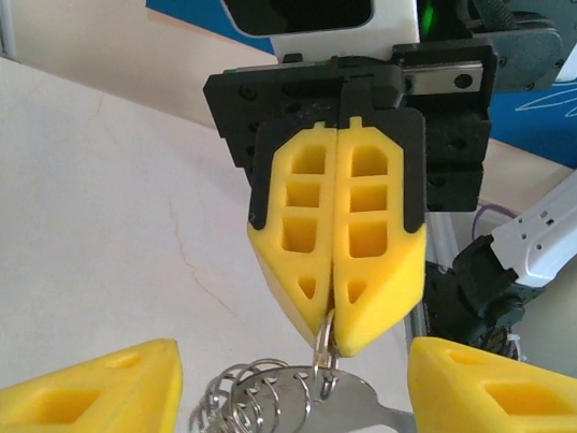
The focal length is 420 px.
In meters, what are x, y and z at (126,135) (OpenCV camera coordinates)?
(-0.236, -0.117, 0.610)

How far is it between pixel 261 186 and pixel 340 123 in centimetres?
3.2

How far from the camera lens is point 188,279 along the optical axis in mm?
485

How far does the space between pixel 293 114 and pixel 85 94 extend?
61.3cm

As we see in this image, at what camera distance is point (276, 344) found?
46.6cm

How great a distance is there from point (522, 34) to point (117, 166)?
50.6 cm

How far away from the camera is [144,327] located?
433mm

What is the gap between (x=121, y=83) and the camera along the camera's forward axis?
71.7 cm

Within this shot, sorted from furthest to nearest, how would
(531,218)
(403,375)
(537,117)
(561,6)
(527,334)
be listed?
(537,117), (527,334), (403,375), (531,218), (561,6)

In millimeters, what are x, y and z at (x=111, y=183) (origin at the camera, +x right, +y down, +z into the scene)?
(-229, -43, 543)

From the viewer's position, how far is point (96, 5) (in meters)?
0.632

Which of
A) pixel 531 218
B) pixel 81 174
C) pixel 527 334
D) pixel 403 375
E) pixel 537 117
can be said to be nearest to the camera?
pixel 531 218

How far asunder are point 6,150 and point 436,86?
55.4 cm

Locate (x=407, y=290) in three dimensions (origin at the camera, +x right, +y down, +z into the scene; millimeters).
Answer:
(34, 21, 120)

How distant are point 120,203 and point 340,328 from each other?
1.560 feet

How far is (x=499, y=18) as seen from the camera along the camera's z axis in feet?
0.623

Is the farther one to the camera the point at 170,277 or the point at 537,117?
the point at 537,117

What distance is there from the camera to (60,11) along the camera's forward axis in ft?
2.110

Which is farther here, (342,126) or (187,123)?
(187,123)

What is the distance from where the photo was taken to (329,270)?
0.379ft

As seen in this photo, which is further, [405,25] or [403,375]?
[403,375]

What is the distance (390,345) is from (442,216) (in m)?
0.298

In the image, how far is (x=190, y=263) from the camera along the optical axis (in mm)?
501
